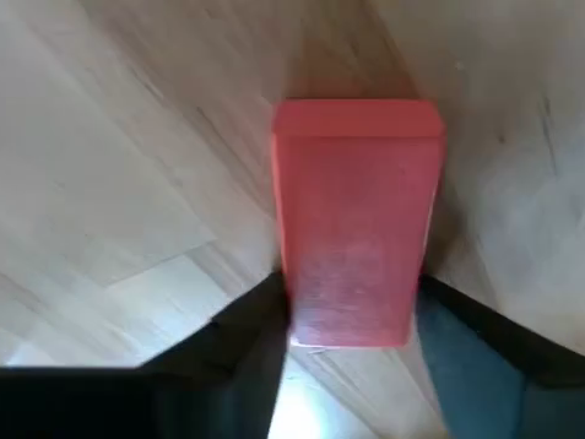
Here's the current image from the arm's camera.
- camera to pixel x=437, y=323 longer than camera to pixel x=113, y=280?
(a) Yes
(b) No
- (b) No
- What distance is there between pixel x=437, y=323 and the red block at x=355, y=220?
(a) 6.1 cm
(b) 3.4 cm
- (b) 3.4 cm
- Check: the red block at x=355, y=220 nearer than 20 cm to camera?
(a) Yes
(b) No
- (a) Yes
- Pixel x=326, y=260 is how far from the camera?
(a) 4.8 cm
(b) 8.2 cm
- (b) 8.2 cm
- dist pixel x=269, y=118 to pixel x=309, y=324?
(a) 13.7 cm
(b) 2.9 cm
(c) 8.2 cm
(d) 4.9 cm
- (d) 4.9 cm
